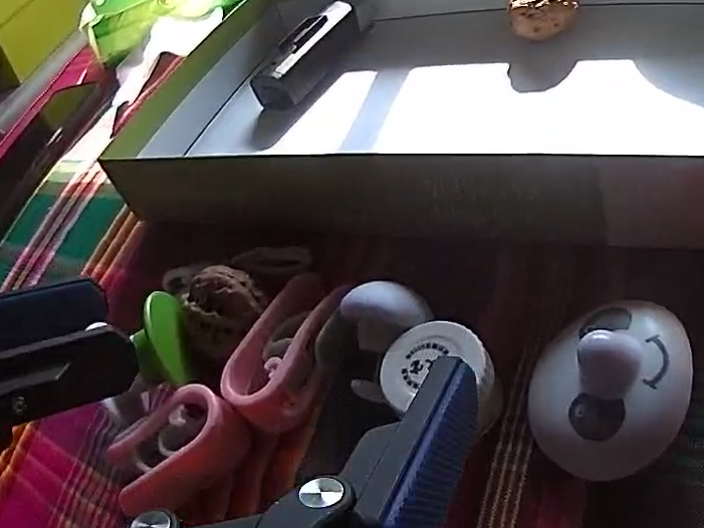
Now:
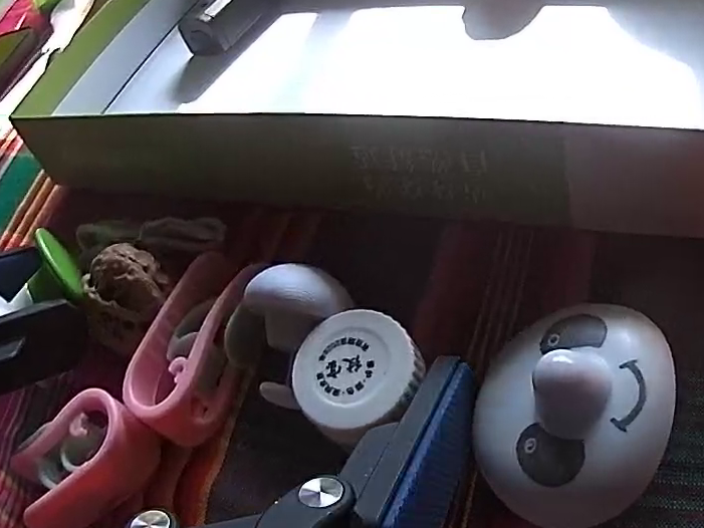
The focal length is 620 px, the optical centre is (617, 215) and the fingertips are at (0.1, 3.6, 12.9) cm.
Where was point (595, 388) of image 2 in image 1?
[628, 358]
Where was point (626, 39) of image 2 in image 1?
[650, 87]
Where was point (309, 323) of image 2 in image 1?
[396, 330]
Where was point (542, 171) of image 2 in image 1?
[582, 197]
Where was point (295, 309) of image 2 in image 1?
[384, 319]
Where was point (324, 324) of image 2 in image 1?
[410, 332]
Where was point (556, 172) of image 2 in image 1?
[594, 198]
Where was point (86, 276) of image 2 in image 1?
[185, 295]
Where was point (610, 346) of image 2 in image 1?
[637, 329]
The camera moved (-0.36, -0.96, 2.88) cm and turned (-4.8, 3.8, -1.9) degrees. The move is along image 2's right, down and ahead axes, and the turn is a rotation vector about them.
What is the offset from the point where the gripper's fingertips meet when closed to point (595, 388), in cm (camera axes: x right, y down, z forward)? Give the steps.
Match in image 1: (628, 358)
Lens distortion: small
With the camera's turn undone = (628, 358) rotated by (4.8, -3.8, 1.9) degrees = (583, 304)
Disparity in y = 304 - 388 = -84 px
Pixels from centre = 304 - 215 = 89 px
Depth = (focal length * move down - pixels from centre * move ahead) / disparity = (620 * (-0.96) - 89 * 2.88) / (-84) = (-595.2 - 256.32) / (-84) = -851.52 / (-84) = 10.1 cm
Right of the camera = (x - centre x) * depth / focal length = (595 - 617) * 10.1 / 620 = -0.4 cm
Down from the camera = (y - centre y) * depth / focal length = (388 - 215) * 10.1 / 620 = 2.8 cm
From the fingertips = (right, down, depth) - fingertips = (-0.4, 2.8, 10.1) - (0.1, 3.6, 12.9) = (-0.5, -0.8, -2.8) cm
Is that point where the fingertips would close? maybe
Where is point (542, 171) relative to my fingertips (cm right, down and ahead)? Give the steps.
Match in image 1: (582, 197)
Lens distortion: small
With the camera's turn undone = (582, 197) rotated by (4.8, -3.8, 1.9) degrees = (542, 143)
Disparity in y = 143 - 171 = -28 px
Pixels from centre = 143 - 215 = -72 px
Depth = (focal length * move down - pixels from centre * move ahead) / disparity = (620 * (-0.96) - (-72) * 2.88) / (-28) = (-595.2 - (-207.36)) / (-28) = -387.84 / (-28) = 13.9 cm
Right of the camera = (x - centre x) * depth / focal length = (542 - 617) * 13.9 / 620 = -1.7 cm
Down from the camera = (y - centre y) * depth / focal length = (171 - 215) * 13.9 / 620 = -1.0 cm
From the fingertips = (right, down, depth) - fingertips = (-1.7, -1.0, 13.9) - (0.1, 3.6, 12.9) = (-1.8, -4.6, 1.0) cm
Is that point where the fingertips would close? no
